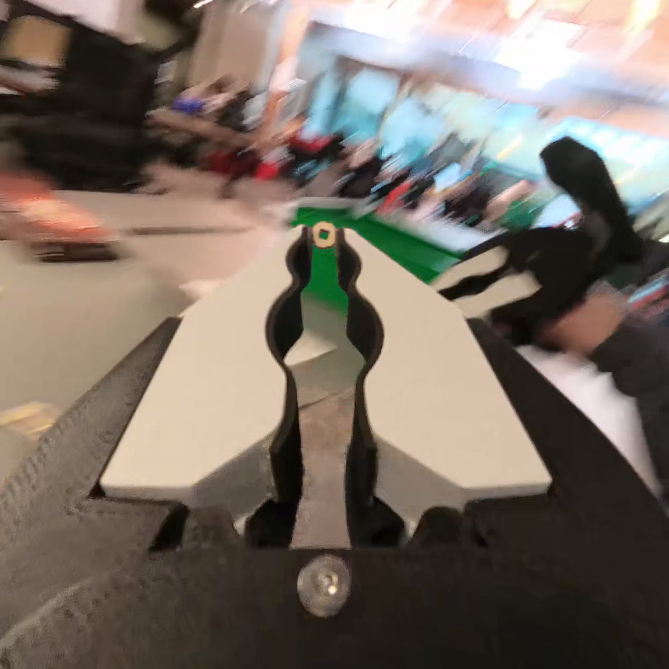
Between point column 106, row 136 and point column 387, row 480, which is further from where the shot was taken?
point column 106, row 136
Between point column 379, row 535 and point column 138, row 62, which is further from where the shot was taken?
point column 138, row 62
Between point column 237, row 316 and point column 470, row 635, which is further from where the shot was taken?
point column 237, row 316
